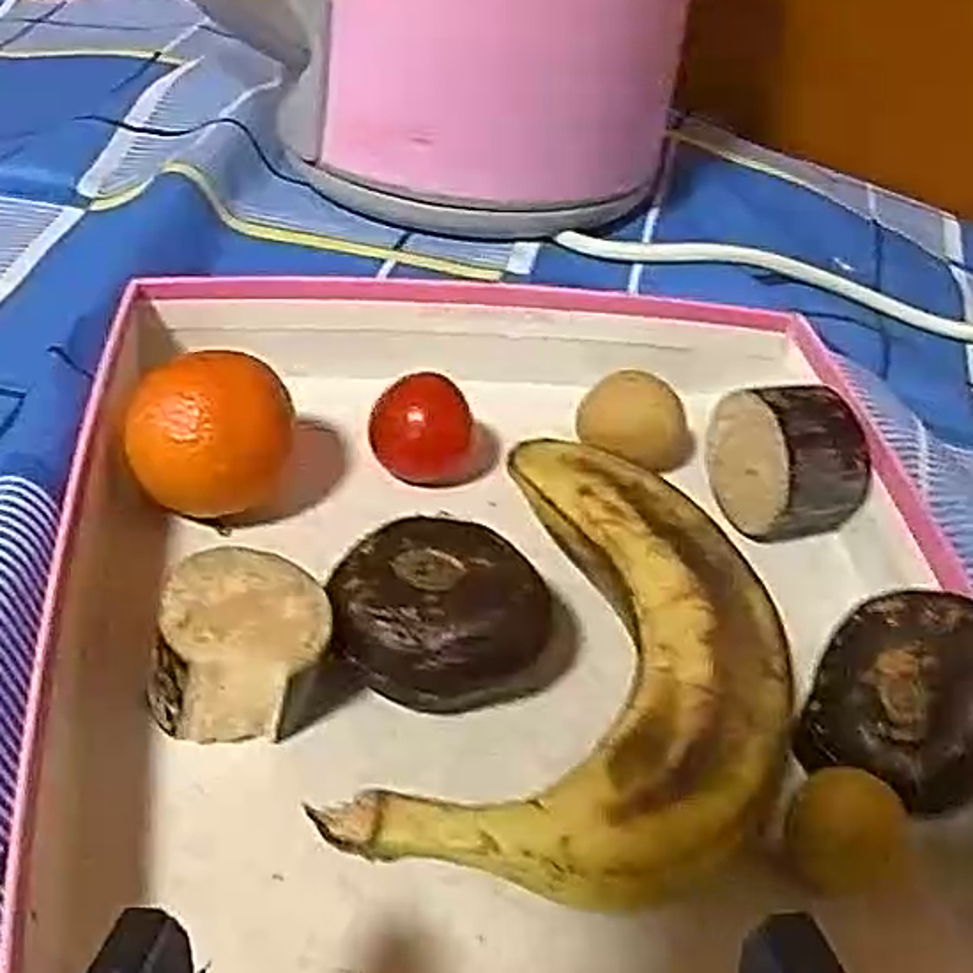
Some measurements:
**Question:** Edge to edge, how wide is the tangerine near x=209, y=425?
**Answer:** Roughly 3.7 centimetres

**Question:** What's the depth to the pink kettle near x=475, y=18?
**Answer:** Roughly 29.9 centimetres

